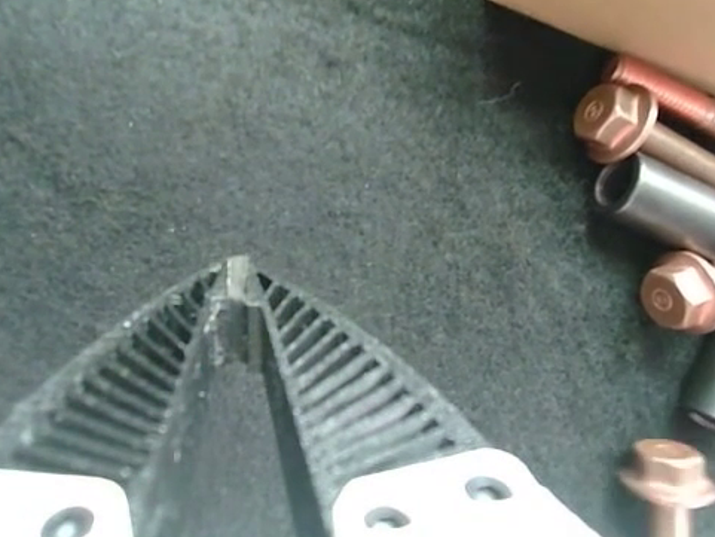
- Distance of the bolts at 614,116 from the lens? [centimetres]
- That's 14 cm.
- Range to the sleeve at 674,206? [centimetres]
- Approximately 15 cm.
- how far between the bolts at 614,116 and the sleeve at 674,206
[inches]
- ~1 in
